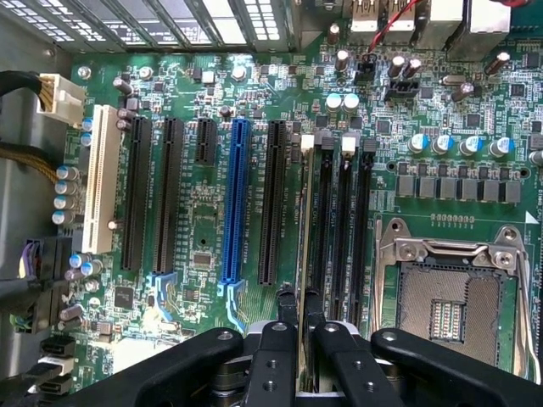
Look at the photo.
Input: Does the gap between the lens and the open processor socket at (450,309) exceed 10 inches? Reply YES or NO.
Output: NO
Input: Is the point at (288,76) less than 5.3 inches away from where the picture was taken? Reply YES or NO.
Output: NO
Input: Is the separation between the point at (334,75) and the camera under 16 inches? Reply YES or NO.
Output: YES
